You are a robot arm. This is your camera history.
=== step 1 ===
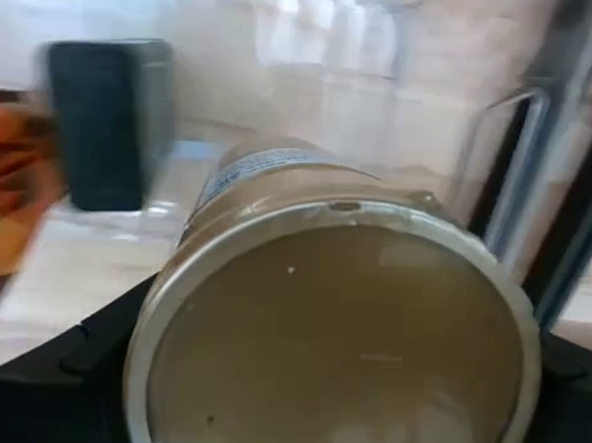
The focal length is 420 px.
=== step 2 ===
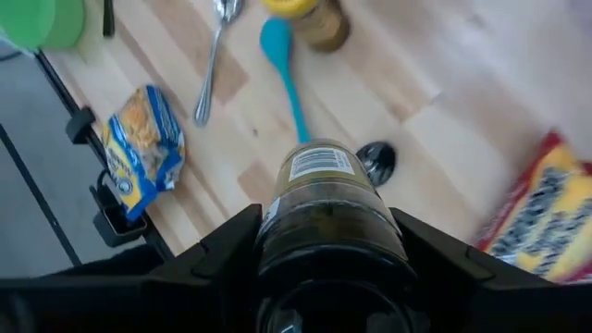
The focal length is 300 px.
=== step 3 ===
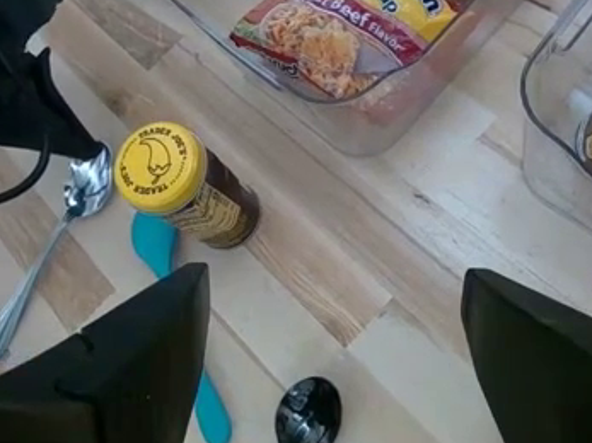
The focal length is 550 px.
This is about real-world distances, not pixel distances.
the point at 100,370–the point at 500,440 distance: 300 millimetres
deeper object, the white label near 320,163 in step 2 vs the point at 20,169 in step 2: The point at 20,169 in step 2
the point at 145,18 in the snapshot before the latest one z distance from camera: 385 millimetres
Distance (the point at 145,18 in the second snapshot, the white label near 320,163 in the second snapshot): 393 millimetres
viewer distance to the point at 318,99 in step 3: 338 millimetres
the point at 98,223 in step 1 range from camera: 240 millimetres
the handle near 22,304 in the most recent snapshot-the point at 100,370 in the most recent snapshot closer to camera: The point at 100,370 in the most recent snapshot
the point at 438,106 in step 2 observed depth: 272 millimetres
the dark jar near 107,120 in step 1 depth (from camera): 138 millimetres
